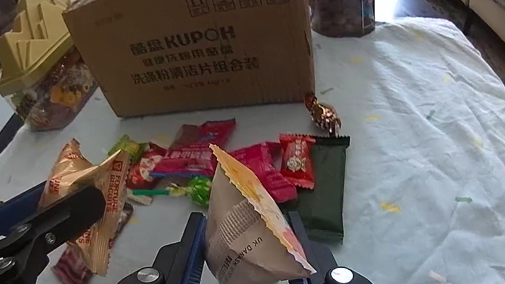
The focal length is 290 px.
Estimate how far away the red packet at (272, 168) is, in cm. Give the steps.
True size ≈ 5.0 cm
Edges: (250, 145), (296, 193)
Apparent size = sqrt((296 - 250)^2 + (193 - 145)^2) = 66 px
Distance from the camera = focal length * true size / apparent size = 290 * 5.0 / 66 = 22.0 cm
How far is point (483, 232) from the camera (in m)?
0.150
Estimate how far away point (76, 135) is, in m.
0.338
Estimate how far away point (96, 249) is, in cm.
12.5
